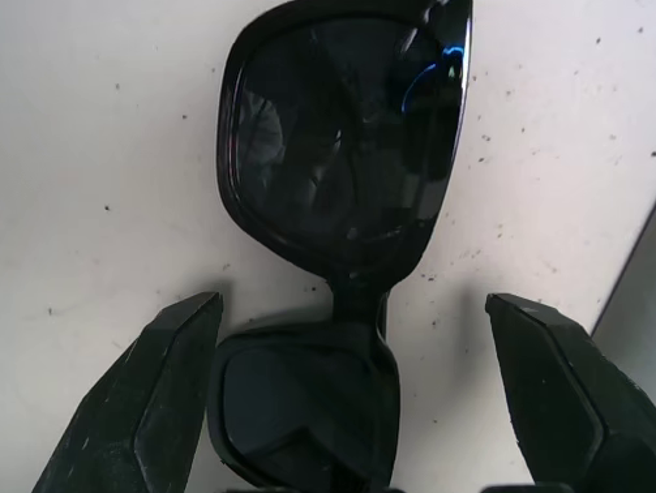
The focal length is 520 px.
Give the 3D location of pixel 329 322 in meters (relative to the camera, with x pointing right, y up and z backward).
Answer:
(0.000, -0.020, -0.133)

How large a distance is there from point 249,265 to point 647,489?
0.299 feet

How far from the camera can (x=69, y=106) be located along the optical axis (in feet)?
0.371

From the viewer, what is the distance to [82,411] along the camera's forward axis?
7.8 cm

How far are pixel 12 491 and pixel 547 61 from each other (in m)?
0.189

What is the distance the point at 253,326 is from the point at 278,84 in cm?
6.2

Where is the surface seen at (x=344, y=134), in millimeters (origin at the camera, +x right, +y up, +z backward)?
(4, 25, -118)

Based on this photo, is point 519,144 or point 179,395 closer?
point 179,395

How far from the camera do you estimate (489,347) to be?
15.7 centimetres

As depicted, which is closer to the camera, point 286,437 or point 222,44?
point 222,44

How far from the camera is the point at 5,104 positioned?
110 millimetres

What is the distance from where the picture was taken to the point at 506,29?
0.125m

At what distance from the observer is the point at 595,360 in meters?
0.094

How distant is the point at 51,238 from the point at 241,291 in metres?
0.048

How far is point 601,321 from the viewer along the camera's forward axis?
0.161 m

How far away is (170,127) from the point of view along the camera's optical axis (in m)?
0.118

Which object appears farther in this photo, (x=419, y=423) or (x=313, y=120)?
(x=419, y=423)

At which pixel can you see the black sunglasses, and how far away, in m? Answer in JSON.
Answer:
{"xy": [342, 208], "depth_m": 0.123}
